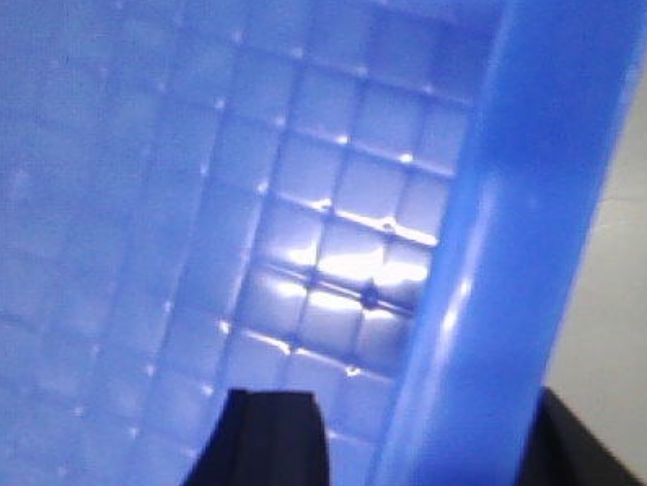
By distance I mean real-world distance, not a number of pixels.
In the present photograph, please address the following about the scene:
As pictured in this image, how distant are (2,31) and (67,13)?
0.02 meters

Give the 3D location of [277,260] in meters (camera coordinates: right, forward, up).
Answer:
(-0.014, 0.256, -0.005)

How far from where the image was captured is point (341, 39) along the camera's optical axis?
24.9 cm

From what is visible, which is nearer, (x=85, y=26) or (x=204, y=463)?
(x=204, y=463)

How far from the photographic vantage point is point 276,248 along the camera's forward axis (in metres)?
0.26

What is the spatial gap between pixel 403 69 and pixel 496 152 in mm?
172

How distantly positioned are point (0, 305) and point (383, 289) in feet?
0.42

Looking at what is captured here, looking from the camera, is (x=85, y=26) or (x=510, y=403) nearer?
(x=510, y=403)

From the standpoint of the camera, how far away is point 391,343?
0.25 m

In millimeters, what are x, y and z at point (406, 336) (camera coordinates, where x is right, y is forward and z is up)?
(26, 250, -29)

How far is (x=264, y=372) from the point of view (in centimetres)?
25.8

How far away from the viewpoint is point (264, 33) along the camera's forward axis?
0.25m

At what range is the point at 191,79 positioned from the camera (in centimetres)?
25.9

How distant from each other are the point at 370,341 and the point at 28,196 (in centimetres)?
12.2

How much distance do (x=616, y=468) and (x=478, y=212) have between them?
0.03m

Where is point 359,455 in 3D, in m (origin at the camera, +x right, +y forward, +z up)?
(0.011, 0.250, -0.066)

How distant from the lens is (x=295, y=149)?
0.834 ft

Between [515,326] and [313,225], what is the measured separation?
176 millimetres

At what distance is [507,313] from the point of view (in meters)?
0.08

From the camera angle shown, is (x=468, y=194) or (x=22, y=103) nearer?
(x=468, y=194)

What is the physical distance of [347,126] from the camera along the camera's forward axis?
250 millimetres
